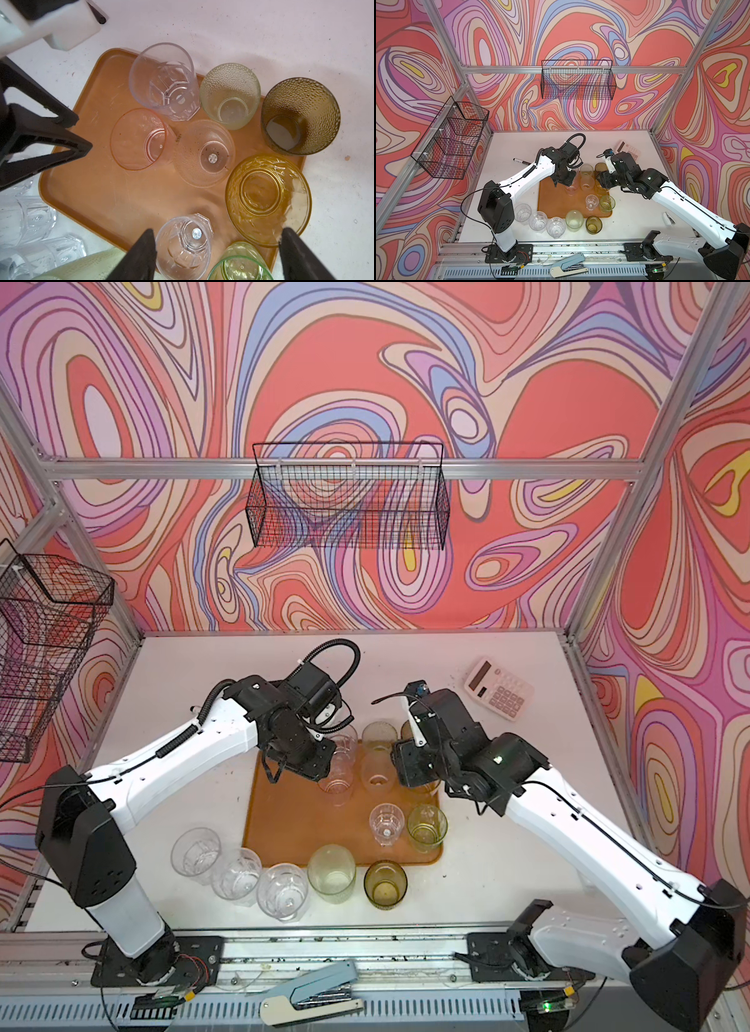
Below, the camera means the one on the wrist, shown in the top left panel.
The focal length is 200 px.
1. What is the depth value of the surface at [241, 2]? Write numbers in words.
three hundred thirty-five millimetres
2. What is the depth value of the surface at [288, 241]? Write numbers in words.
eighty-two millimetres
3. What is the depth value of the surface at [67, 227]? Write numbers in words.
three hundred sixty-two millimetres
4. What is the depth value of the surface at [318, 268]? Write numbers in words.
sixty-five millimetres
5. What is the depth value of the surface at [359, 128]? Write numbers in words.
two hundred fifty-four millimetres
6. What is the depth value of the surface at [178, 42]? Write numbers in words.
three hundred fifty-eight millimetres
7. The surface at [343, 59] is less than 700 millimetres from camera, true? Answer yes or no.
yes
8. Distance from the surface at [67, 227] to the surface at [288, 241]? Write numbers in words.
three hundred seventy-two millimetres
